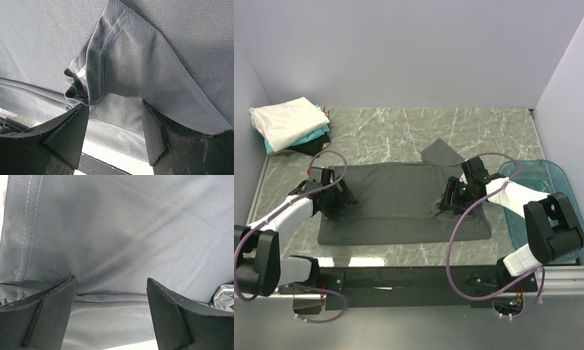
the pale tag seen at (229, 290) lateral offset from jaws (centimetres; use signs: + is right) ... 26
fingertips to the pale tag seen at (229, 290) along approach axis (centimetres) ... 8
